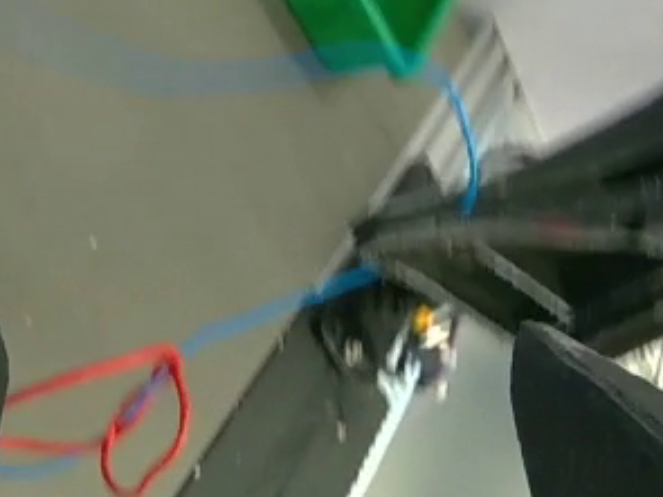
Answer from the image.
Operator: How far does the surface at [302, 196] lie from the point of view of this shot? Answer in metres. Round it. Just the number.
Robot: 0.58
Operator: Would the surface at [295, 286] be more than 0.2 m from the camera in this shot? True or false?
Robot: True
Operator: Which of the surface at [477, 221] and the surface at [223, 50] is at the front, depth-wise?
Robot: surface at [477, 221]
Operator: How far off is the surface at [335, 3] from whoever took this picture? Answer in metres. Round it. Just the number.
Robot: 0.57
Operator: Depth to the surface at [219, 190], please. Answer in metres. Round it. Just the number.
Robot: 0.52
